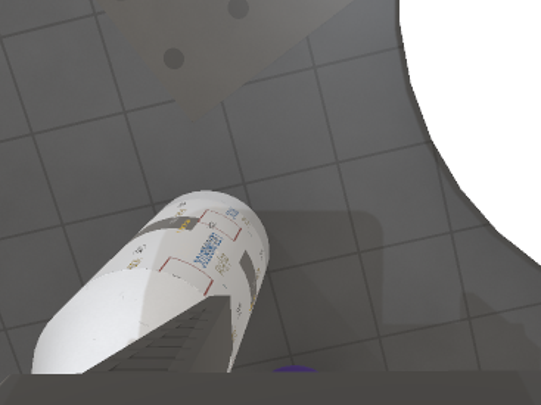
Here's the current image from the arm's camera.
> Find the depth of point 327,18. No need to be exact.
Approx. 28cm
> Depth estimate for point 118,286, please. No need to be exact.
Approx. 20cm
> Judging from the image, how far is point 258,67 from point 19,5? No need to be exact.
Approx. 10cm
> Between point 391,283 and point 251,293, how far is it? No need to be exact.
Approx. 8cm
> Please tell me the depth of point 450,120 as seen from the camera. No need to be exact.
Approx. 27cm
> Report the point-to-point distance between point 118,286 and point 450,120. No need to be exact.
Approx. 14cm
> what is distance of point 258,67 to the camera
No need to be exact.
Approx. 29cm
